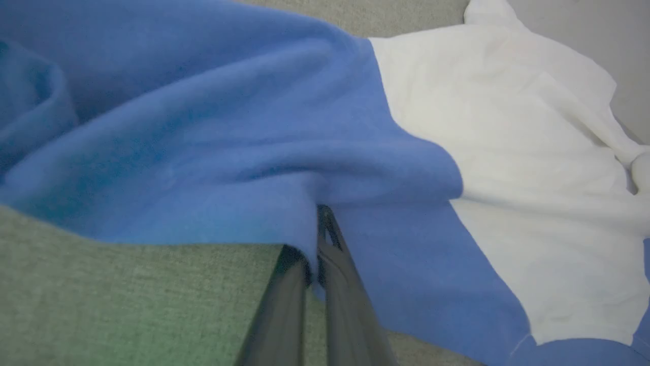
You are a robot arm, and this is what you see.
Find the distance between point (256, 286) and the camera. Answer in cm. About 9.6 centimeters
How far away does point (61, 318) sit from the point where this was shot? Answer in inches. About 3.0 inches
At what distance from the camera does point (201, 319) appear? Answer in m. About 0.088 meters
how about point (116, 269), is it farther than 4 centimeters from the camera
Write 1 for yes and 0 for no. 1
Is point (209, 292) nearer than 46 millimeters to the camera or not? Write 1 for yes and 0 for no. 0
